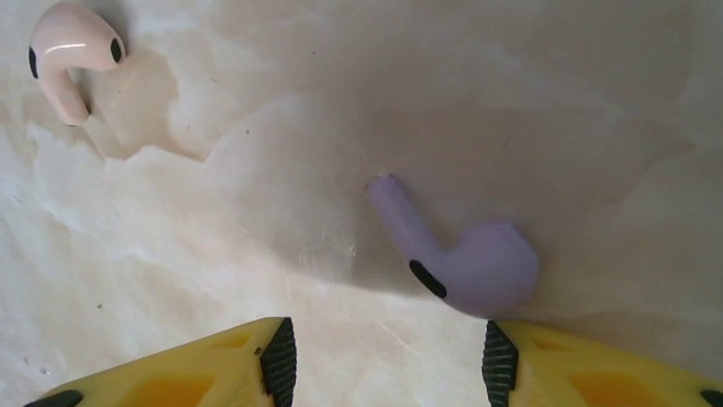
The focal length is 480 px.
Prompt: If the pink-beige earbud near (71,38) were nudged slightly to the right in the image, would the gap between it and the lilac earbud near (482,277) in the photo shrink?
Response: yes

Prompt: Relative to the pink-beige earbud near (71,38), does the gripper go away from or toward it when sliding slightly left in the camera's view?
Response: toward

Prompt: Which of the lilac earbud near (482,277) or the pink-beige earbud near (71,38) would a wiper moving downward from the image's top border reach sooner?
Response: the pink-beige earbud

